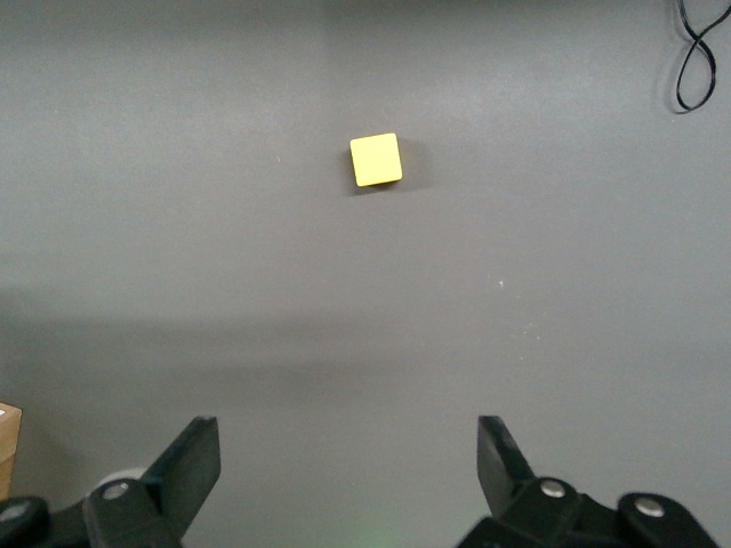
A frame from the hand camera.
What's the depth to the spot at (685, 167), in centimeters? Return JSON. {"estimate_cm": 49.4}
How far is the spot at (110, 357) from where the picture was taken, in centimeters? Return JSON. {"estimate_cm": 60.3}
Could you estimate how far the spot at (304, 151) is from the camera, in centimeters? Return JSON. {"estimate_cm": 52.3}
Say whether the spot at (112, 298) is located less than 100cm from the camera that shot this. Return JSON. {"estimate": true}
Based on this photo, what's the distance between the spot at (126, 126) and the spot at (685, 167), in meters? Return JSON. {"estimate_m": 0.658}
